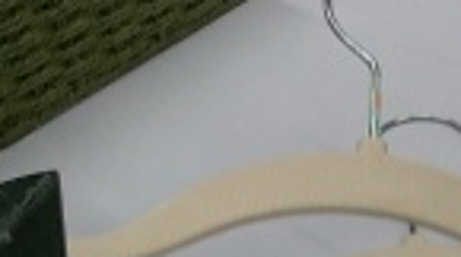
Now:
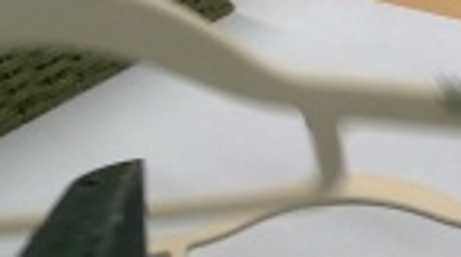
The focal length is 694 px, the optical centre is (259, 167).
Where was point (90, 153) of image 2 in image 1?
[87, 196]
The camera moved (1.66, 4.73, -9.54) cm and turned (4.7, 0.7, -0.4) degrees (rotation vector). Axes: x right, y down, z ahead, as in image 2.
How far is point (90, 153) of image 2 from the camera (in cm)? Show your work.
Match in image 1: (87, 196)
Lens distortion: small
Corrected for the turn = (87, 196) rotated by (-4.7, -0.7, 0.4) degrees = (76, 252)
Shift in y = 252 − 153 = 99 px
Pixels from centre = 252 − 167 = 85 px
Depth = (focal length × move down − pixels from centre × move ahead) / shift = (694 × 4.73 − 85 × (-9.54)) / 99 = (3282.62 − (-810.9)) / 99 = 4093.52 / 99 = 41.3 cm
